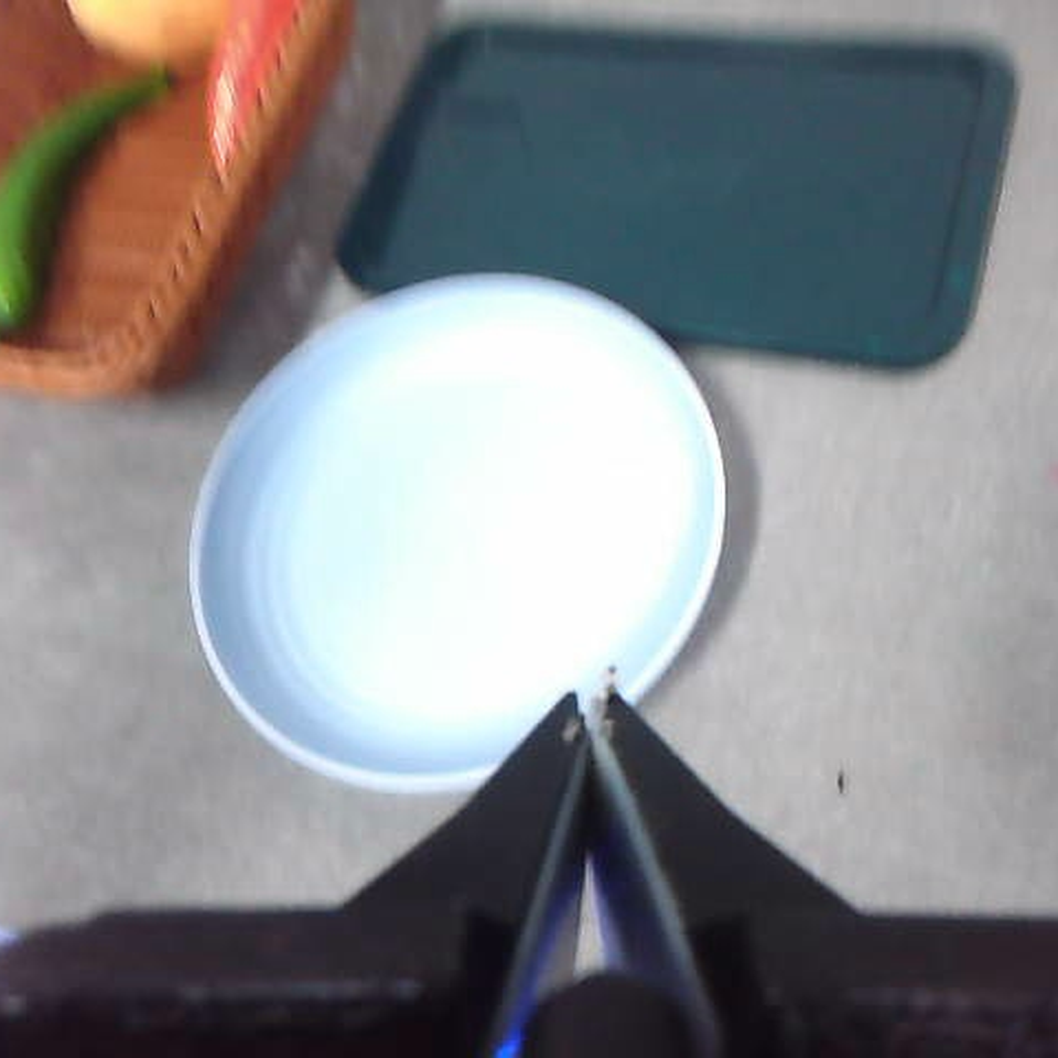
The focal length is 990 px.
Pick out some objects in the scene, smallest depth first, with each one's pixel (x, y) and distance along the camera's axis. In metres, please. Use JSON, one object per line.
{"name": "white plate", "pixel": [446, 514], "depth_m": 0.386}
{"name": "dark green tray", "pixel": [834, 199], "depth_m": 0.403}
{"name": "red chili pepper", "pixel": [247, 49], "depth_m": 0.432}

